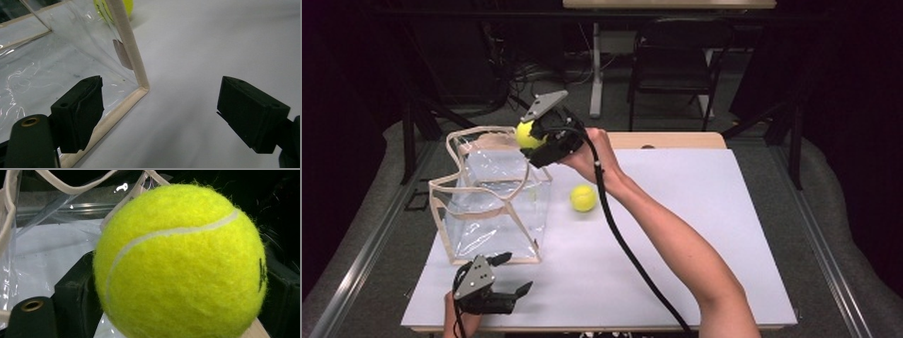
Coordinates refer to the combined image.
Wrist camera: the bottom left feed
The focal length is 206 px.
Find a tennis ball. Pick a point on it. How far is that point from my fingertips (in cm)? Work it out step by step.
Where the fingertips would meet: at (173, 261), depth ≈ 11.2 cm
Tennis ball: at (179, 269), depth ≈ 5.7 cm
Ahead = object depth - fingertip depth = 5.7 - 11.2 = -5.5 cm
Right of the fingertips ≈ -0.3 cm
Down from the fingertips ≈ -0.1 cm
Total distance = √(ahead² + right² + down²) = √((-5.5)² + (-0.3)² + (-0.1)²) = 5.5 cm
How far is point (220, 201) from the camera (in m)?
0.067
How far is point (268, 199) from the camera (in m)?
1.665
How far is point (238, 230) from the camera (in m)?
0.062
